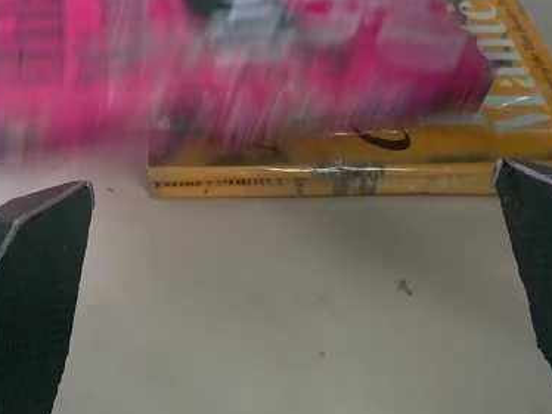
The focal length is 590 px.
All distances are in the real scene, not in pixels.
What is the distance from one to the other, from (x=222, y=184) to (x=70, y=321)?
174 mm

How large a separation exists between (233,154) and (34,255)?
187 mm

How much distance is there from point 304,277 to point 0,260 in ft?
0.605

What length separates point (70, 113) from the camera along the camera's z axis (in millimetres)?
217

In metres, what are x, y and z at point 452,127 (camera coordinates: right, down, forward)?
(0.086, -0.039, 0.290)

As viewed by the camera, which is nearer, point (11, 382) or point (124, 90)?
point (11, 382)

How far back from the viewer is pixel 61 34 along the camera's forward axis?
236 mm

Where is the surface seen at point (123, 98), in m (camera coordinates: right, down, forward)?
(-0.059, -0.042, 0.220)

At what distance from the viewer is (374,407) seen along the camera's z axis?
213 mm

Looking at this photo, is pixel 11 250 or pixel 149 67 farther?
pixel 149 67

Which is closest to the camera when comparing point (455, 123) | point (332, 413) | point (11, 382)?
point (11, 382)

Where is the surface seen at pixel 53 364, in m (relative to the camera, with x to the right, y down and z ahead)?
(-0.031, 0.022, 0.080)

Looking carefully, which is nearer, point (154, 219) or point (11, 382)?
point (11, 382)

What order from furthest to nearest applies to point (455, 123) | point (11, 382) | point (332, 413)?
point (455, 123) → point (332, 413) → point (11, 382)

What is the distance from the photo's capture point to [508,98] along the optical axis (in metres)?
0.310

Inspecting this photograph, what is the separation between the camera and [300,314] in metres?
0.234

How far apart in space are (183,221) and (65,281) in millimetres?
168

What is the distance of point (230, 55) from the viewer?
9.33 inches

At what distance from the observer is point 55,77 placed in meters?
0.221

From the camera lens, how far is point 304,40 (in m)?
0.247

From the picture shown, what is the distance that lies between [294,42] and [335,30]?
2.1cm

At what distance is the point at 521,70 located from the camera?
32.7cm

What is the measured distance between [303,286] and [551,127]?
0.518 feet
